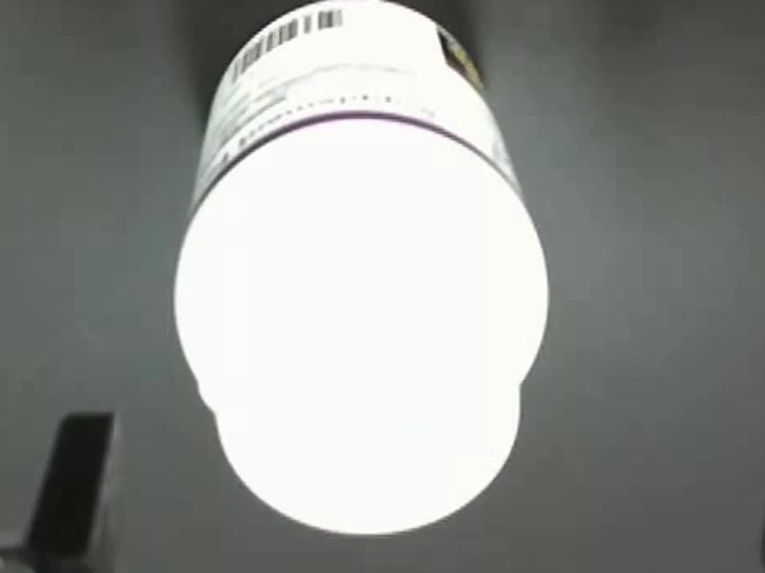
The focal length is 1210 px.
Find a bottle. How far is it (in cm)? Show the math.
Position in the image: (359, 265)
Endpoints: (178, 334), (525, 207)
Size in the image = √((525 - 178)² + (334 - 207)²) = 370 px
Real size ≈ 5.2 cm
Distance from the camera = focal length × real size / size in the image = 1210 × 5.2 / 370 = 17.0 cm
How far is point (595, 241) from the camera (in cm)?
25.2
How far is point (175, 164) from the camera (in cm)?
24.8
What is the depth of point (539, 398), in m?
0.27
